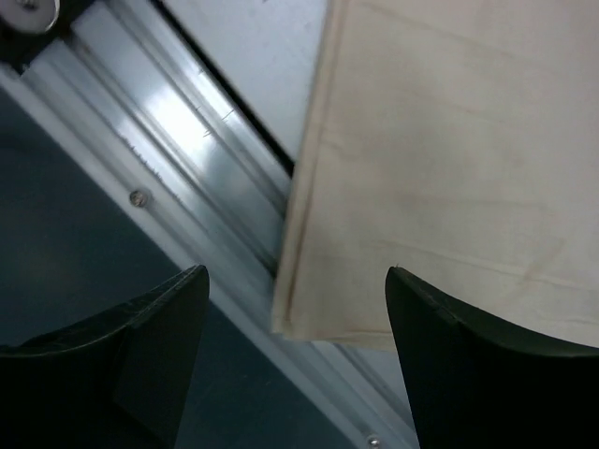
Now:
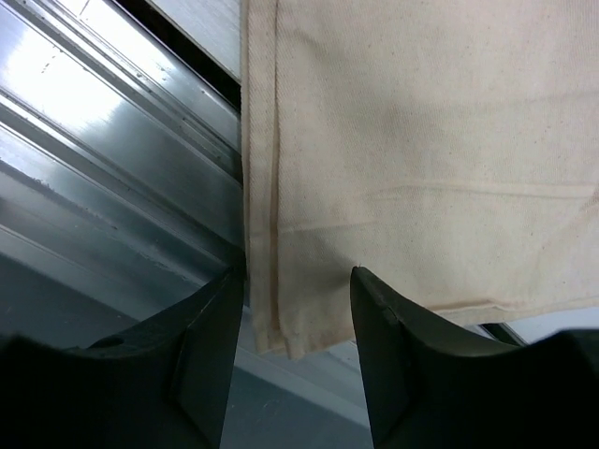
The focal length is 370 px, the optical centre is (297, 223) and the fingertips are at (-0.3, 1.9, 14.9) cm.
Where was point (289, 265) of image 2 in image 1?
[304, 276]
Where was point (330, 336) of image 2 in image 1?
[321, 333]
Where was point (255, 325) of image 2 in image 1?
[273, 312]
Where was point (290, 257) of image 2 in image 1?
[306, 271]
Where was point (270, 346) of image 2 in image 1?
[280, 329]
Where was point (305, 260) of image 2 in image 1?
[314, 274]
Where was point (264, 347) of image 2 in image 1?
[276, 329]
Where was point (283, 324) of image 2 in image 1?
[292, 316]
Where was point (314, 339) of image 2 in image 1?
[312, 331]
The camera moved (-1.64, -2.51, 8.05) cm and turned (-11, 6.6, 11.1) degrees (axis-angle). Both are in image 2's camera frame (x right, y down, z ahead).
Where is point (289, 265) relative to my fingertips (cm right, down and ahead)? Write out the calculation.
Match in image 1: (304, 276)
Lens distortion: small
Without the rotation = (304, 276) rotated by (11, -6.6, -11.1) degrees = (265, 207)
Parallax in y = 207 - 265 = -58 px
Pixels from centre = 207 - 223 = -16 px
Depth = (focal length × move down - pixels from centre × move ahead) / parallax = (370 × (-2.51) - (-16) × 8.05) / (-58) = (-928.7 - (-128.8)) / (-58) = -799.9 / (-58) = 13.8 cm
Right of the camera = (x - centre x) × depth / focal length = (289 - 297) × 13.8 / 370 = -0.3 cm
Down from the camera = (y - centre y) × depth / focal length = (265 - 223) × 13.8 / 370 = 1.6 cm
From the fingertips = (right, down, depth) - fingertips = (-0.3, 1.6, 13.8) - (-0.3, 1.9, 14.9) = (0.0, -0.3, -1.1) cm
If I closed now, would that point be between the fingertips? maybe
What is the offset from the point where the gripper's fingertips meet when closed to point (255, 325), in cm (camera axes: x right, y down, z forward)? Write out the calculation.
Match in image 1: (273, 312)
Lens distortion: small
Without the rotation = (273, 312) rotated by (11, -6.6, -11.1) degrees = (242, 247)
Parallax in y = 247 - 325 = -78 px
Pixels from centre = 247 - 223 = 24 px
Depth = (focal length × move down - pixels from centre × move ahead) / parallax = (370 × (-2.51) - 24 × 8.05) / (-78) = (-928.7 - 193.2) / (-78) = -1121.9 / (-78) = 14.4 cm
Right of the camera = (x - centre x) × depth / focal length = (255 - 297) × 14.4 / 370 = -1.6 cm
Down from the camera = (y - centre y) × depth / focal length = (325 - 223) × 14.4 / 370 = 4.0 cm
From the fingertips = (right, down, depth) - fingertips = (-1.6, 4.0, 14.4) - (-0.3, 1.9, 14.9) = (-1.3, 2.1, -0.5) cm
If I closed now, would that point be between the fingertips? yes
